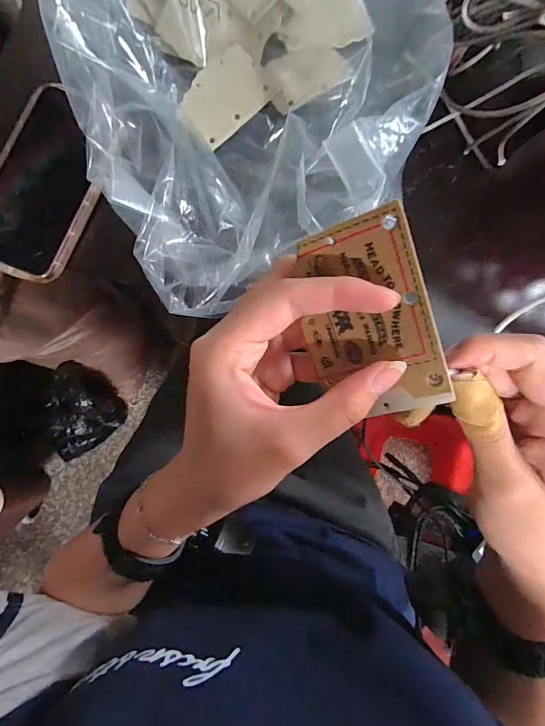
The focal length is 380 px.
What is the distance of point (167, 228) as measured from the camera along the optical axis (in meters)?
0.275

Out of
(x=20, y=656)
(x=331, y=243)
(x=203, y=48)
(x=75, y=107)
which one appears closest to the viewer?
(x=331, y=243)

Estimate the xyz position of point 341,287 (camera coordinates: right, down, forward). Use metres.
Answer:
(0.027, -0.029, 0.147)

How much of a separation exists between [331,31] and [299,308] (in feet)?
1.152

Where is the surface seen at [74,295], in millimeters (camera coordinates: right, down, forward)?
(-323, -109, 629)

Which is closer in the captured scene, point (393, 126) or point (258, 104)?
point (393, 126)

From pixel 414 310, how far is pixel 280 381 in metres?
0.075

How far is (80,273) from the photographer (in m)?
0.619

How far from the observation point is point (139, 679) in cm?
18.5

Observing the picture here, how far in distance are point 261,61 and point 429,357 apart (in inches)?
13.32

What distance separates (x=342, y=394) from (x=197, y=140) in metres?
0.278

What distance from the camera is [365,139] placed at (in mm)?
243

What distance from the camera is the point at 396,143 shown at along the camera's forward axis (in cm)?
25.3

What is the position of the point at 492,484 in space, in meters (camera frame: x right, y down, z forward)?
(0.099, 0.055, 0.169)

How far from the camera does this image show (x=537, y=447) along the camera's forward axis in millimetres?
165

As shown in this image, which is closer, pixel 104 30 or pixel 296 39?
pixel 104 30

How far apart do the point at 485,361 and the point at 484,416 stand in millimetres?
24

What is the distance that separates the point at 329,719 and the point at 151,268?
28.3cm

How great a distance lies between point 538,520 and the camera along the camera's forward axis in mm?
164

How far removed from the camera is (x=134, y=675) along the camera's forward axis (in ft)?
0.615

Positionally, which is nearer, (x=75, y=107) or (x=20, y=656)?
(x=20, y=656)

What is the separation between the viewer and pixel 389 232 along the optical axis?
0.477 feet

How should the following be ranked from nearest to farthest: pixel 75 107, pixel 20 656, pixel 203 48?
pixel 20 656
pixel 75 107
pixel 203 48
